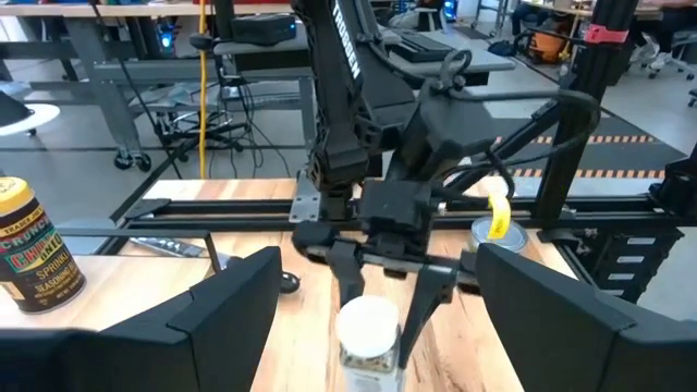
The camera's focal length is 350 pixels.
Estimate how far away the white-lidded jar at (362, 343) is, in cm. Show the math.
True size ≈ 4.1 cm
Edge pixels: (340, 345), (397, 342)
Size in pixels = √((397 - 340)² + (345 - 342)²) = 57 px
Distance = focal length × true size / size in pixels = 350 × 4.1 / 57 = 25.2 cm
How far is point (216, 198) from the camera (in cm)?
72.7
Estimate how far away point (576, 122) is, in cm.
51.2
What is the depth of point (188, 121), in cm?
265.5
